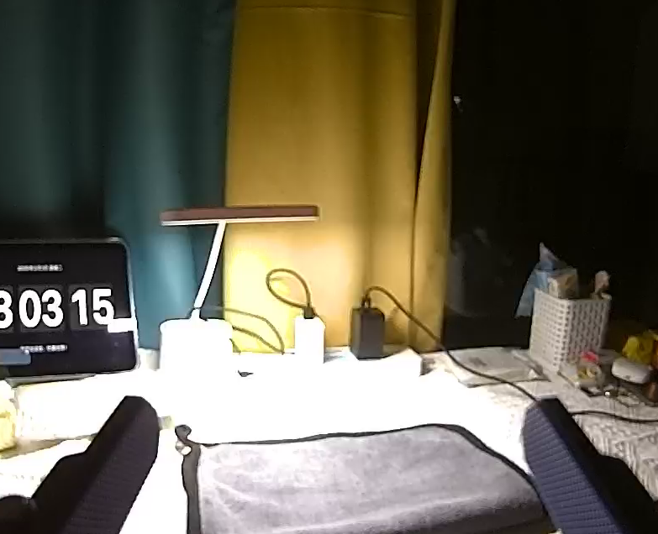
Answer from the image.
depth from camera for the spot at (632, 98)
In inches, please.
33.2
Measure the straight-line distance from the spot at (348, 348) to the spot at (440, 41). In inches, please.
17.5
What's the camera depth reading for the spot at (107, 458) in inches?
3.4
